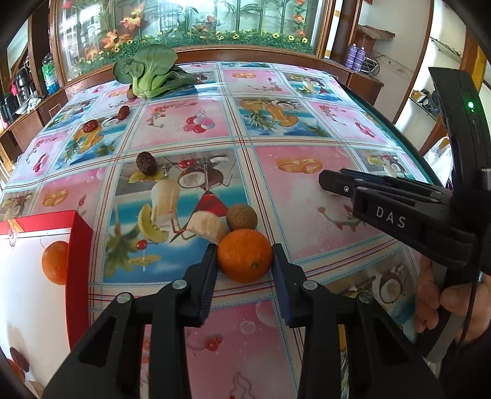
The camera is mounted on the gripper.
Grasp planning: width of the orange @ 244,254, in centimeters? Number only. 3.2
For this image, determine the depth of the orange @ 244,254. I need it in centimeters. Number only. 10.0
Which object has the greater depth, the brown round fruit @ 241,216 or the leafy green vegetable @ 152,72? leafy green vegetable
